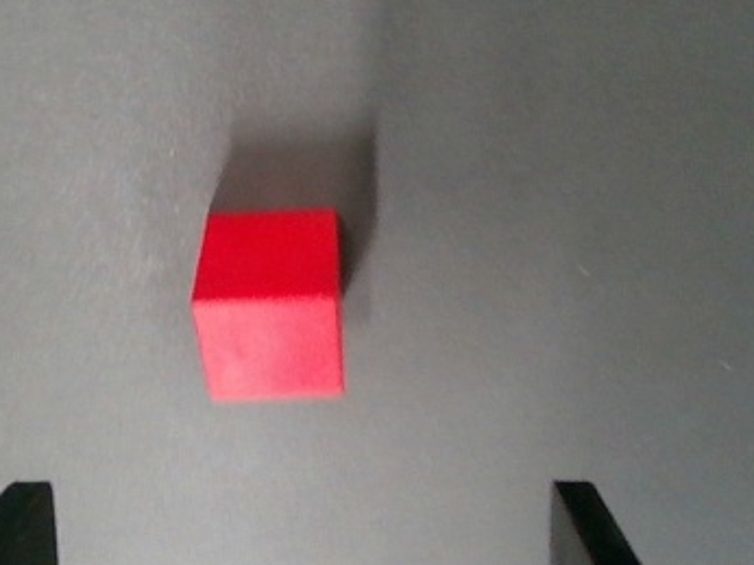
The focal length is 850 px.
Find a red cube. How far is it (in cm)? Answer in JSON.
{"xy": [264, 304], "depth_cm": 19.8}
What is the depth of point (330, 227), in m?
0.22
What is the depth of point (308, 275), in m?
0.20
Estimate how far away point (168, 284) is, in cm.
24.2
